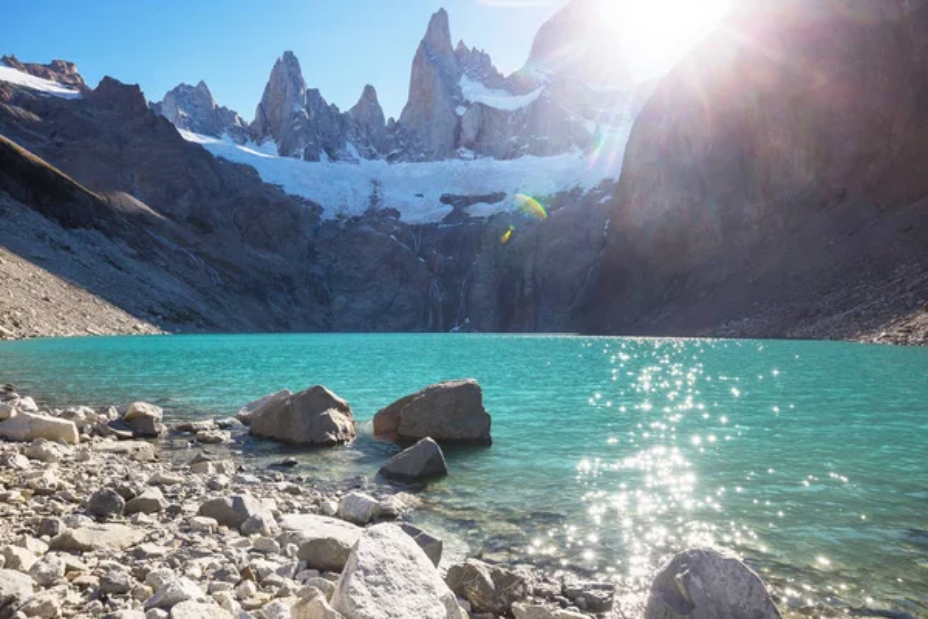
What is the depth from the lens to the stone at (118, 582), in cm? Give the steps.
Opposite edges: (99, 582), (132, 582)
Actual span parallel to the image plane ≈ 36.9 cm
Apparent span = 132 - 99 = 33 px
Focal length ≈ 610 px
Distance from the camera = focal length · actual span / apparent span = 610 · 36.9 / 33 = 682.1 cm
